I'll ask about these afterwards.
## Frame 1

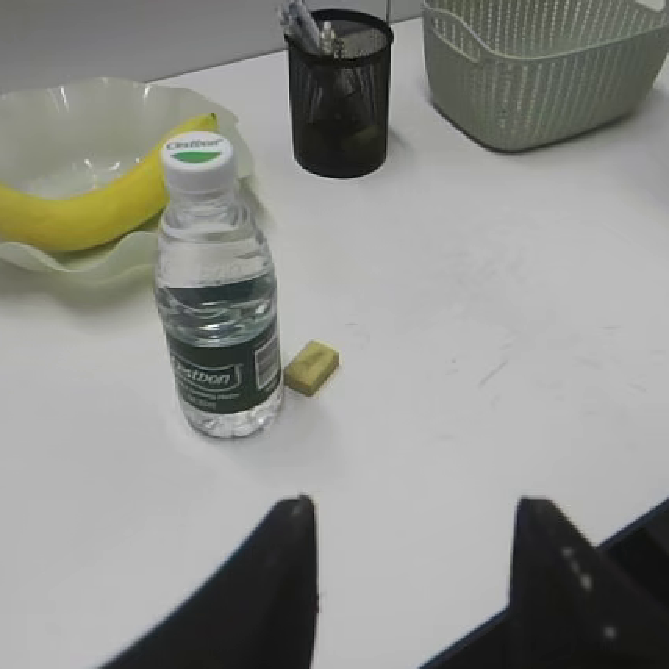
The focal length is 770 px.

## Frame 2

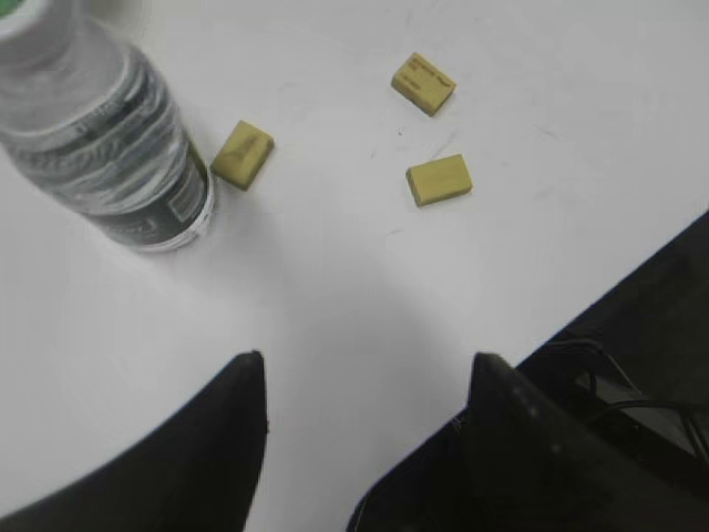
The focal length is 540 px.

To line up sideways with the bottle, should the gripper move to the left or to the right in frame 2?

Left

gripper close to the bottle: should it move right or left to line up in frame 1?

Left

